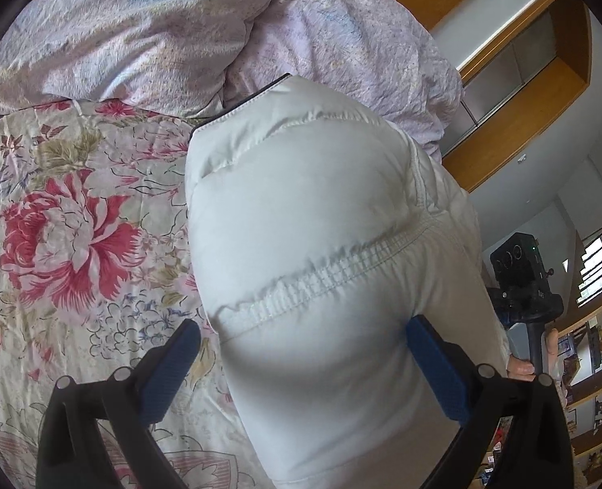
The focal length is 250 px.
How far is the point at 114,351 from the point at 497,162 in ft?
5.872

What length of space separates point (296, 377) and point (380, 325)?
0.043m

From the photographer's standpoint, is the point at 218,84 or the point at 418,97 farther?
the point at 418,97

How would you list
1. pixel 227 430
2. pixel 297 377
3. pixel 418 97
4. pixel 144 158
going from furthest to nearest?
1. pixel 418 97
2. pixel 144 158
3. pixel 227 430
4. pixel 297 377

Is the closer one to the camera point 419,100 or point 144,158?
point 144,158

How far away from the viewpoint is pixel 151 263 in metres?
0.147

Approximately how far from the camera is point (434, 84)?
379 mm

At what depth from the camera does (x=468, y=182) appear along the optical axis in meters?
1.321

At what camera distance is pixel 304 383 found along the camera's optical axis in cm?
9.0

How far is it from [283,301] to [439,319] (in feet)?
0.267

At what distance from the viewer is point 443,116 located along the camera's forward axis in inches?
19.61

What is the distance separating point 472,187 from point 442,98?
118.9 cm

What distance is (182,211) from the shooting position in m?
0.182

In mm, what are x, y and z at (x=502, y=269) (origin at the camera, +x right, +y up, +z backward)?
(283, -33, -262)

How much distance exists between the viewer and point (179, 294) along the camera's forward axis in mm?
149

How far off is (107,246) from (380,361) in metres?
0.181

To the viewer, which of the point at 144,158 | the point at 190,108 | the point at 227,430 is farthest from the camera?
the point at 190,108

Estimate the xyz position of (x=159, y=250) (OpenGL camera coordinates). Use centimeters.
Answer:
(-10.0, -0.3, -15.5)

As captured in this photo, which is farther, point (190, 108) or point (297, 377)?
point (190, 108)

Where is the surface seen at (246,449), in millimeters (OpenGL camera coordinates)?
(-35, -126, -111)

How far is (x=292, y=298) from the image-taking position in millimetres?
99

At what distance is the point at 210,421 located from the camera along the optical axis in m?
0.113

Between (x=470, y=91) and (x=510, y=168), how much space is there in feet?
2.138
